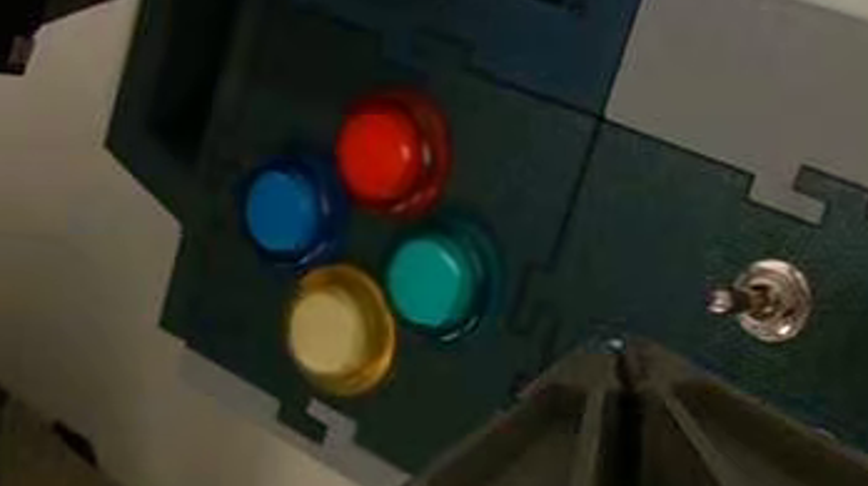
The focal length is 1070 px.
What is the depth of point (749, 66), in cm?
22.6
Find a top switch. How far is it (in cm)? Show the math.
Position in the image: (769, 305)
Edges: (736, 279), (807, 321)
Span in pixels = sqrt((807 - 736)^2 + (321 - 279)^2) = 82 px
Actual span ≈ 1.7 cm
Depth = focal length * actual span / span in pixels = 1070 * 1.7 / 82 = 22.2 cm
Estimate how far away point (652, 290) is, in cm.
23.5
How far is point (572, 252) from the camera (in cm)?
24.3
